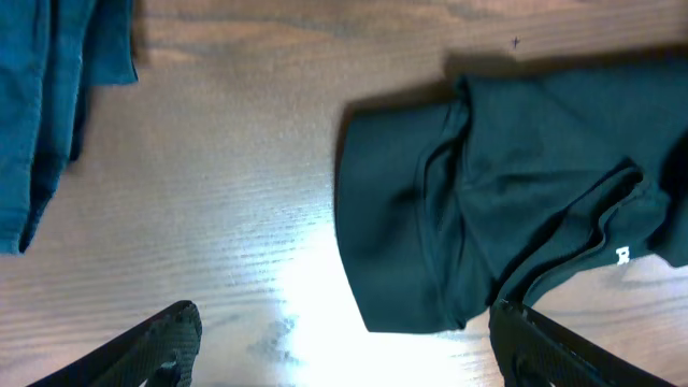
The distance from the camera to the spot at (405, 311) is 0.270 metres.
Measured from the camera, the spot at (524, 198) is 0.263 metres away.
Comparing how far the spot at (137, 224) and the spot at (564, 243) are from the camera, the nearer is the spot at (137, 224).
